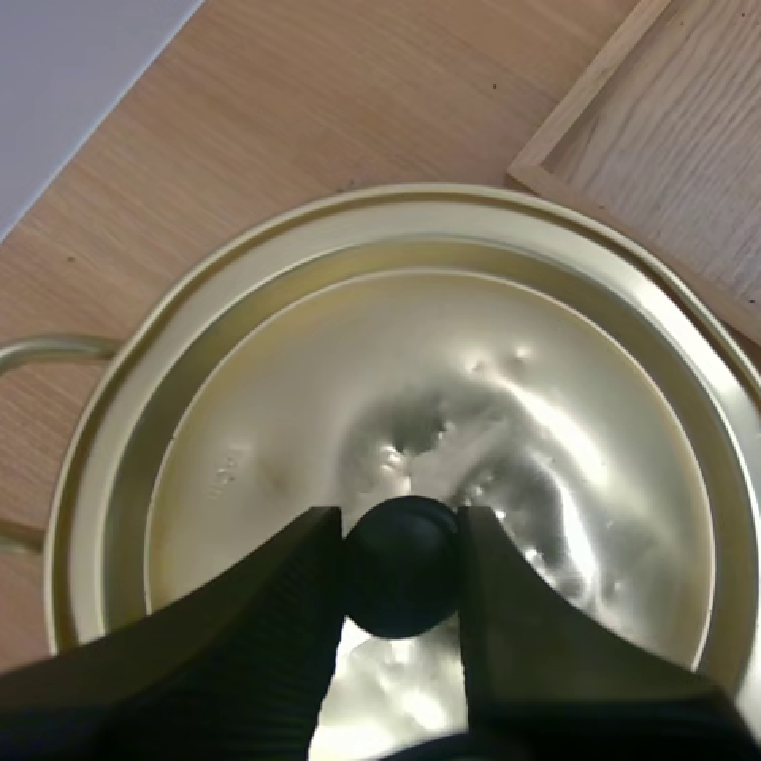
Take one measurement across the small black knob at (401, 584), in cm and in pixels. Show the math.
Physical size ≈ 2.7 cm
Opposite edges: (401, 497), (401, 638)
Size in the image = 638 − 497 = 141 px
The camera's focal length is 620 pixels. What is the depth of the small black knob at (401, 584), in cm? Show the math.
Depth = focal length × physical size / size in the image = 620 × 2.7 / 141 = 11.9 cm
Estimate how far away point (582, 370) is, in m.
0.142
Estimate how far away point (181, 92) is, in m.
0.239
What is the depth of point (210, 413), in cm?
14.7
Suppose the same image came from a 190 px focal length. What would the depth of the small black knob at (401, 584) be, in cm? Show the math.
Depth = focal length × physical size / size in the image = 190 × 2.7 / 141 = 3.6 cm
